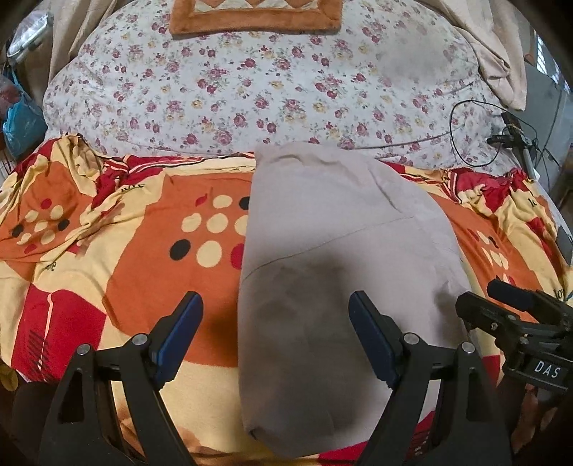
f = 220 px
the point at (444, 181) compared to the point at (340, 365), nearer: the point at (340, 365)
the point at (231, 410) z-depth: 0.141 meters
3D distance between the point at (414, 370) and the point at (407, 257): 0.123 meters
